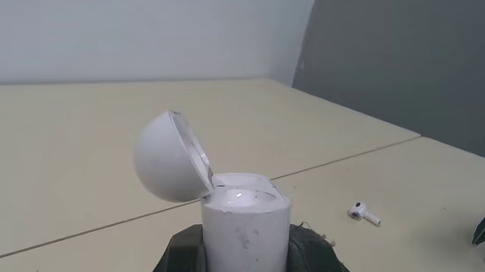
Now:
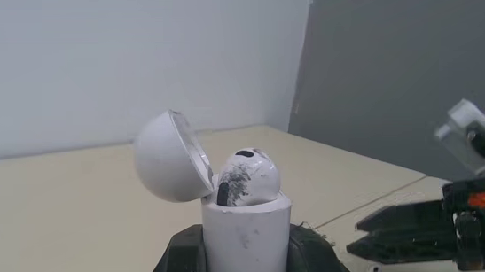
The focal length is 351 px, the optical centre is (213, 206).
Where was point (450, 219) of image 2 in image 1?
moved
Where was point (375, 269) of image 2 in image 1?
[357, 204]
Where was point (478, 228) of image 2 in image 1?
moved
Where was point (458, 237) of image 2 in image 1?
moved
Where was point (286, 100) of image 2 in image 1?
[292, 54]
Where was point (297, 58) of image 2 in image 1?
[306, 10]
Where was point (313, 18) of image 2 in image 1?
out of view
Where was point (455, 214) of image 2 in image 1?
moved
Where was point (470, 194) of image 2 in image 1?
moved
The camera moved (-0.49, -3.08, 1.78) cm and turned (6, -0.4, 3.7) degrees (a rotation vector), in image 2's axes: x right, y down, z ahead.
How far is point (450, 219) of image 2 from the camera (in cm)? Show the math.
In image 1: it moved, so can't triangulate
Depth by eye: about 23.3 cm
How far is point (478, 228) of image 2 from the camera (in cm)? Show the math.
In image 1: it moved, so can't triangulate
Depth by eye: about 21.9 cm
